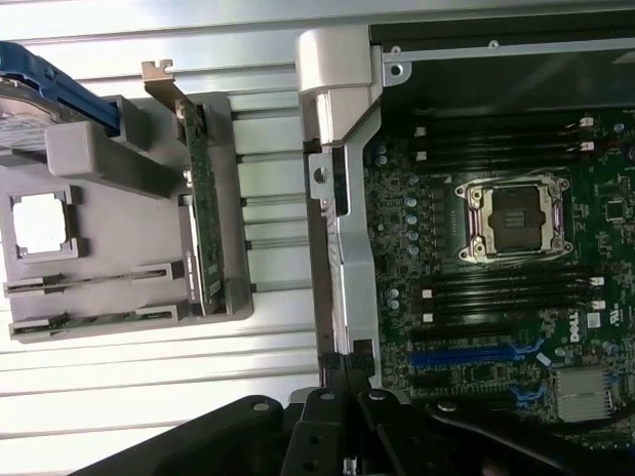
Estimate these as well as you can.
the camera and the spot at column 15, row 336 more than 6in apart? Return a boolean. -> true
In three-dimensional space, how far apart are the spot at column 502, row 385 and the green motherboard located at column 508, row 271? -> 4.0in
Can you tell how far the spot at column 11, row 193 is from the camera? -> 13.8in
